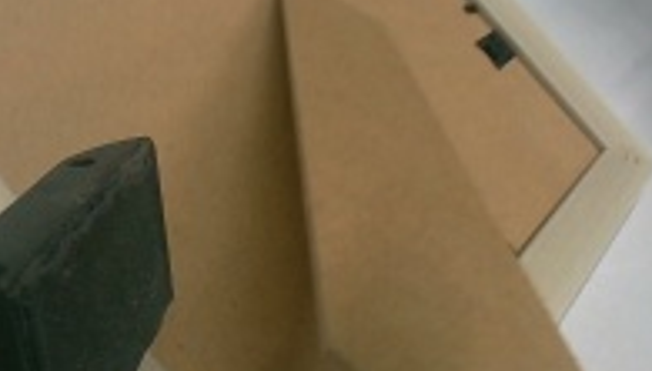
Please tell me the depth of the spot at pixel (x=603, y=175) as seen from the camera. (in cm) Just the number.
28.0
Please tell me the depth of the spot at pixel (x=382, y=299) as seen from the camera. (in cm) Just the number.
12.4
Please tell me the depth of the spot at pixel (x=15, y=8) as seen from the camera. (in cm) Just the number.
19.0
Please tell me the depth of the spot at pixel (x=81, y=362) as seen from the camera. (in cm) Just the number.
8.3
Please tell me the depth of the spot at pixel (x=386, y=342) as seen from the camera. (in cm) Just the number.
11.4
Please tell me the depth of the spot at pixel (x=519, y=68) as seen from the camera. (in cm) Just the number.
29.3
